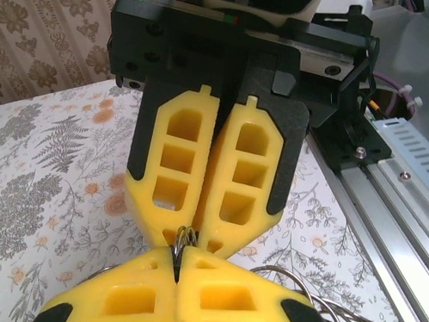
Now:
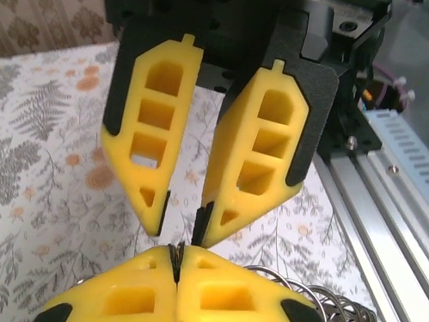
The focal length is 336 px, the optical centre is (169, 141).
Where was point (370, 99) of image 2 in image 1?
[377, 108]
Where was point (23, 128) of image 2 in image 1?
[45, 162]
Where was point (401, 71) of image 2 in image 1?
[406, 79]
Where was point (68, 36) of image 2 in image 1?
[83, 73]
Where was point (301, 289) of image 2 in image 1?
[318, 301]
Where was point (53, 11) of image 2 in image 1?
[69, 52]
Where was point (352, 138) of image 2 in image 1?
[361, 148]
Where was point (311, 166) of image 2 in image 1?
[320, 180]
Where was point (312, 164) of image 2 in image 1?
[323, 176]
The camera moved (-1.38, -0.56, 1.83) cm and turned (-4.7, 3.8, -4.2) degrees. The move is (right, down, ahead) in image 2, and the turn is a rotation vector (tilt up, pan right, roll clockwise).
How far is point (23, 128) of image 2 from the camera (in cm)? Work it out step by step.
Match in image 1: (45, 162)
Lens distortion: small
Corrected for the turn = (45, 162) rotated by (4.7, -3.8, 4.2) degrees = (19, 124)
Shift in x = 19 - 23 = -4 px, too small to triangulate
Depth by eye ~ 51.0 cm
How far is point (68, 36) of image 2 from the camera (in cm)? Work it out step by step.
Match in image 1: (83, 73)
Lens distortion: small
Corrected for the turn = (83, 73) rotated by (4.7, -3.8, 4.2) degrees = (63, 35)
Shift in x = 63 - 68 = -5 px, too small to triangulate
Depth by eye ~ 71.6 cm
